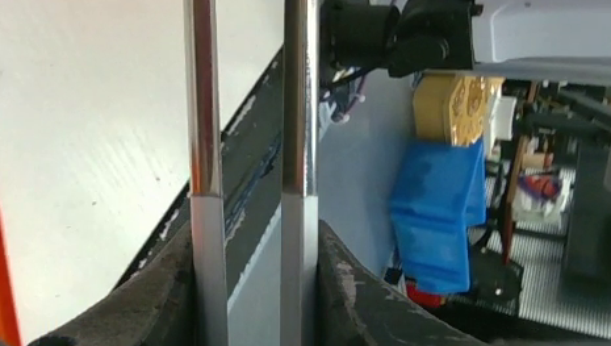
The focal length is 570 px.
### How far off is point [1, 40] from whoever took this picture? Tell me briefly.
24.7 centimetres.

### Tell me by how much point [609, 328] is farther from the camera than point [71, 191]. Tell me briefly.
It's 377.2 centimetres farther away.

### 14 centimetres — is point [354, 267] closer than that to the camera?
yep

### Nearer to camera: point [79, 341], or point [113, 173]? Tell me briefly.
Point [79, 341], by the look of it.

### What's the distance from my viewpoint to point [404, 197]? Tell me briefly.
Somewhere near 87.2 centimetres.

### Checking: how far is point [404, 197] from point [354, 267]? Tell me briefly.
Around 77.8 centimetres.

